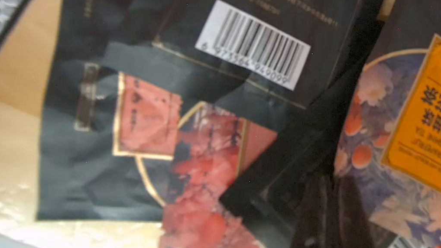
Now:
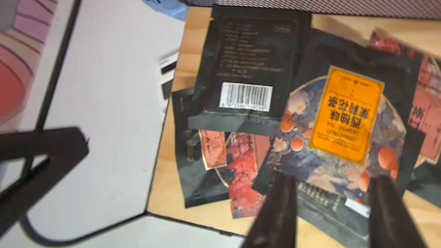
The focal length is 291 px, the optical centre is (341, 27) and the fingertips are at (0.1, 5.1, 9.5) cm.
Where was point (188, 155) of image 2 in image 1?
[79, 115]
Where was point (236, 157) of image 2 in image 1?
[197, 154]
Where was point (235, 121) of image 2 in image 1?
[220, 87]
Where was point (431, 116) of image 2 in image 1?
out of view
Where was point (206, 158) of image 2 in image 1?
[122, 132]
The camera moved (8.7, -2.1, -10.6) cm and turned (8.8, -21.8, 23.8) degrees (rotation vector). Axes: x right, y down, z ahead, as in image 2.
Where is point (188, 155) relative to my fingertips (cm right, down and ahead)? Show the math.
Match in image 1: (79, 115)
Lens distortion: small
Corrected for the turn = (79, 115) rotated by (-8.8, 21.8, -23.8) degrees = (275, 210)
Parallax in x = 275 - 188 = 87 px
Pixels from centre = 275 - 341 = -66 px
Depth = (focal length * move right - pixels from centre * move ahead) / parallax = (291 * 8.7 - (-66) * (-10.6)) / 87 = (2531.7 - 699.6) / 87 = 1832.1 / 87 = 21.1 cm
Right of the camera ≈ -11.2 cm
Down from the camera ≈ 8.6 cm
From the fingertips = (right, down, depth) - fingertips = (-11.2, 8.6, 21.1) - (0.1, 5.1, 9.5) = (-11.3, 3.5, 11.6) cm
Between the fingers? no
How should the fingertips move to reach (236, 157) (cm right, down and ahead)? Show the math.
Match in image 1: (197, 154)
Lens distortion: small
Corrected for the turn = (197, 154) rotated by (-8.8, 21.8, -23.8) degrees = (380, 226)
Parallax in x = 380 - 236 = 144 px
Pixels from centre = 380 - 341 = 39 px
Depth = (focal length * move right - pixels from centre * move ahead) / parallax = (291 * 8.7 - 39 * (-10.6)) / 144 = (2531.7 - (-413.4)) / 144 = 2945.1 / 144 = 20.5 cm
Right of the camera ≈ -7.4 cm
Down from the camera ≈ 8.5 cm
From the fingertips = (right, down, depth) - fingertips = (-7.4, 8.5, 20.5) - (0.1, 5.1, 9.5) = (-7.5, 3.4, 11.0) cm
Between the fingers? no
